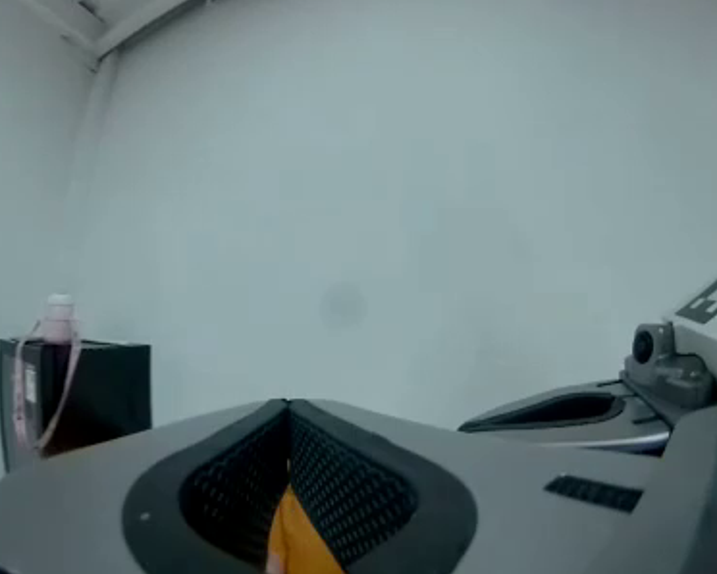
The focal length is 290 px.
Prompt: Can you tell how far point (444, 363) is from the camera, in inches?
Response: 27.9 inches

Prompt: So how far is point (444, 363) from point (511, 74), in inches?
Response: 33.6 inches

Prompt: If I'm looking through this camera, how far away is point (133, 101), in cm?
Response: 98.4 centimeters

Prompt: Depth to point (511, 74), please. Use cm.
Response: 74.2 centimeters

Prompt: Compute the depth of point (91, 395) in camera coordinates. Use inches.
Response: 22.7 inches

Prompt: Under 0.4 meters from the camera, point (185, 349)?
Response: No

